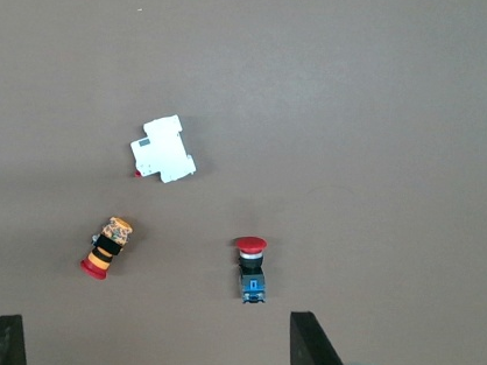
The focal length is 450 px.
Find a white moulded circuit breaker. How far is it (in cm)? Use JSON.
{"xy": [159, 152], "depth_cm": 55.4}
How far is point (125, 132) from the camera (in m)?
0.59
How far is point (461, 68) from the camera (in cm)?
57.6
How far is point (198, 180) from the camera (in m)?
0.59
